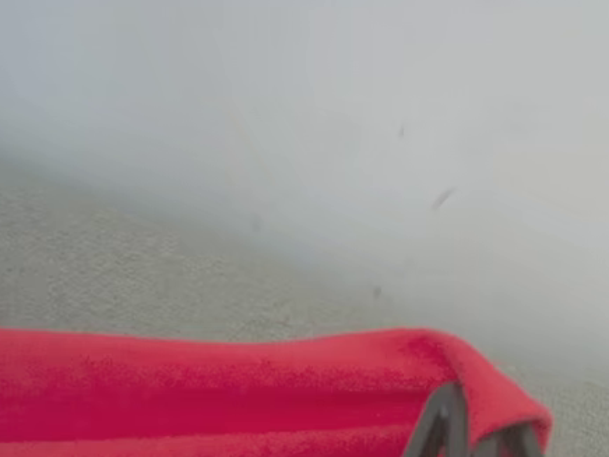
Q1. How far from the camera would you say the spot at (379, 229) is? A rough figure will do. Tell me briefly.
A1. Depth: 18 inches.

Q2. Tell me the distance between the camera and the spot at (499, 143). A rough figure will do. Answer in a sentence.
A2. It's about 15 inches away.

Q3. What's the distance to the spot at (598, 276) from the camera position? A rough figure will do. Answer in a sentence.
A3. The depth is 16 inches.

Q4. Guess how far the spot at (291, 95) is from the lens. A rough figure will do. Answer in a sentence.
A4. That's 16 inches.

